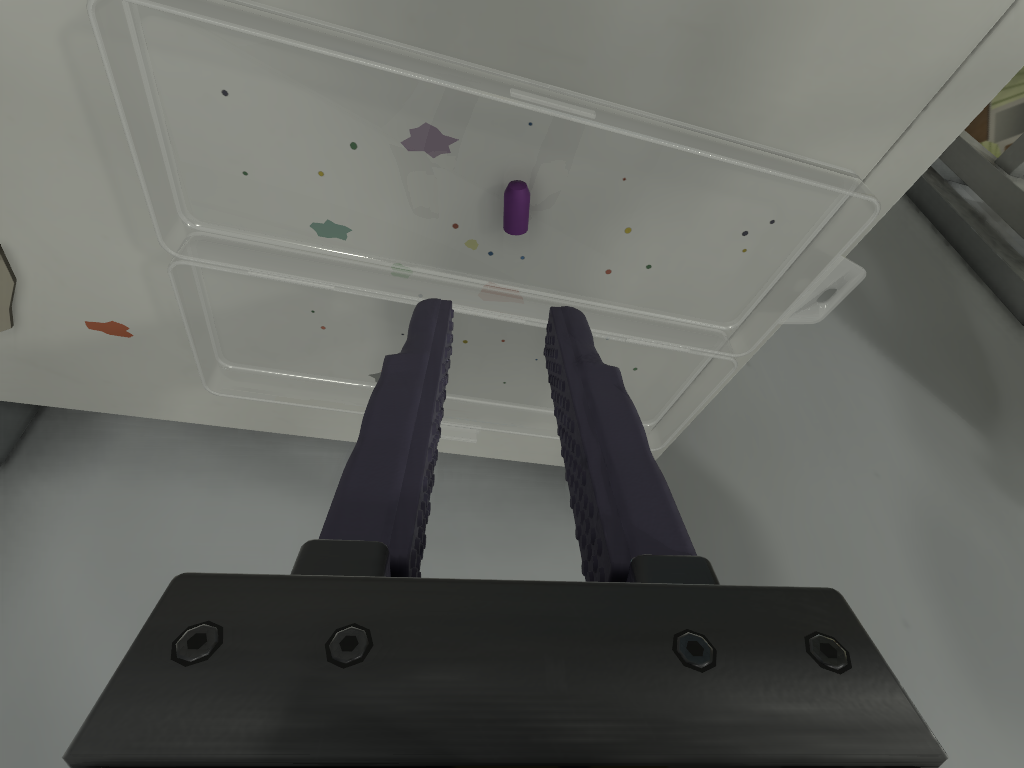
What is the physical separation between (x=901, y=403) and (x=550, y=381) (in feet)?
1.747

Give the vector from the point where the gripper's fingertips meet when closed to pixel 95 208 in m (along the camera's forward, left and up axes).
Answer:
(0.010, 0.137, 0.041)

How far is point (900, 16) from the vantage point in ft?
0.454

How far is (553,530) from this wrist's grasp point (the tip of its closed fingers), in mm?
206

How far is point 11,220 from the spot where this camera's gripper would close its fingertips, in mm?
173

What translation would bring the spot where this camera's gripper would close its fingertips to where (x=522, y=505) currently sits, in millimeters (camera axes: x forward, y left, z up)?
(175, -11, -98)

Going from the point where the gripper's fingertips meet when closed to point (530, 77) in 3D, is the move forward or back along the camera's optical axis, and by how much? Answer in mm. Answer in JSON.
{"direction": "back", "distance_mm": 19}

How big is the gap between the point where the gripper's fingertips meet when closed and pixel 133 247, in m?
0.139

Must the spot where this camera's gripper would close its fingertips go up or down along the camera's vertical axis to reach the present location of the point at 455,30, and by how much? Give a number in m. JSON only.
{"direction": "up", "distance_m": 0.076}

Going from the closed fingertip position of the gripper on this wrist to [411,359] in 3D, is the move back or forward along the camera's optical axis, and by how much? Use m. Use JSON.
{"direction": "back", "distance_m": 0.041}

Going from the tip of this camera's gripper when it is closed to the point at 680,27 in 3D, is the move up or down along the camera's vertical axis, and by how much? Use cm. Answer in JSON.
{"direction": "up", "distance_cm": 7.7}

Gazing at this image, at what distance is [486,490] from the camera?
34.2 cm

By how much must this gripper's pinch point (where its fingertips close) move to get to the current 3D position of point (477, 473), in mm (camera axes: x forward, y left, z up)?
(181, 19, -78)

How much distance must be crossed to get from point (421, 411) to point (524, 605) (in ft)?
0.187

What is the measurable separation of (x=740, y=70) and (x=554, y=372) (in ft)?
0.330

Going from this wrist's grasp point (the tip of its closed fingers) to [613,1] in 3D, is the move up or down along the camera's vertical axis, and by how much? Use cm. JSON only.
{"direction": "up", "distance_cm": 8.0}

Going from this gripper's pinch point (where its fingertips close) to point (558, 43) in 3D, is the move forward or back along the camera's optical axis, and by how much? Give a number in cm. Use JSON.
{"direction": "back", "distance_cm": 2.6}

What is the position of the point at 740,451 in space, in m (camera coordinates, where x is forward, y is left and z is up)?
(0.424, -0.186, -0.055)

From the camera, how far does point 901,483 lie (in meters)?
0.450

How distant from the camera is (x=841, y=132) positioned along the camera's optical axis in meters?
0.162
